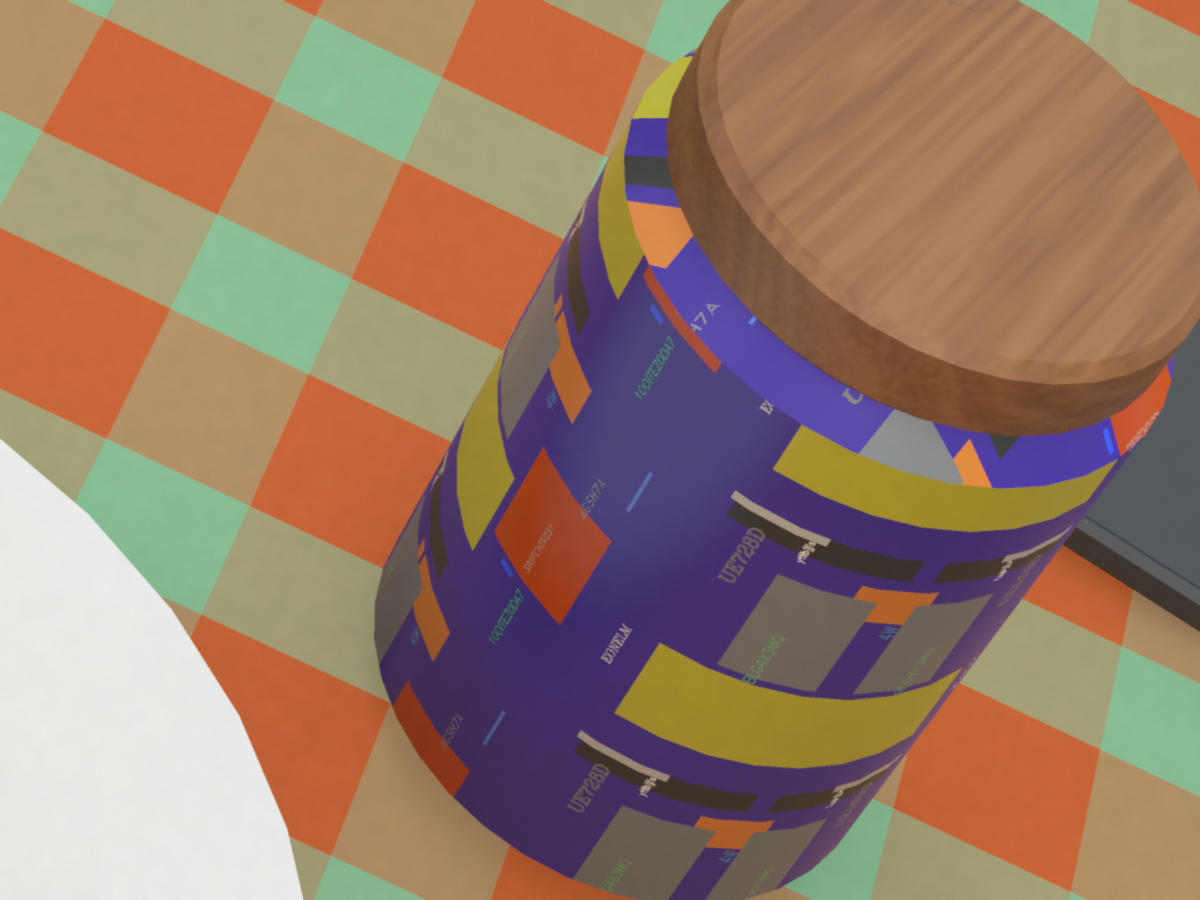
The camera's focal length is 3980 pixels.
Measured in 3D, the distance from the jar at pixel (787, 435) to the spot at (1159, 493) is 19 cm.
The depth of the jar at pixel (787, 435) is 53 cm.
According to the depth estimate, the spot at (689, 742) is 57 cm from the camera.
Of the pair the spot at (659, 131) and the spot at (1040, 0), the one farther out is the spot at (1040, 0).
